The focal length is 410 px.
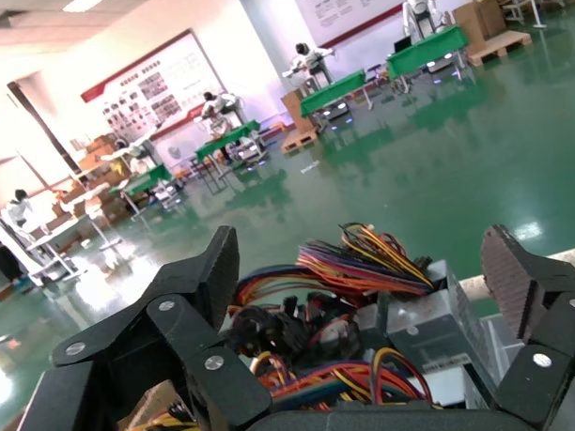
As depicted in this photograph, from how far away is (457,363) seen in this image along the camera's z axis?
373 millimetres

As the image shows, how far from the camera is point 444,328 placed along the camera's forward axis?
0.363 meters

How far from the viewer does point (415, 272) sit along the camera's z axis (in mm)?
399

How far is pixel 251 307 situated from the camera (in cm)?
38.7

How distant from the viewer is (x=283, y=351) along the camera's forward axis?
14.17 inches

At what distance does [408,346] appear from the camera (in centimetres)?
37.5

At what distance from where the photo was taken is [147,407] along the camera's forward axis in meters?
0.410

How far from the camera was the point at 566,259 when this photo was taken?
428mm
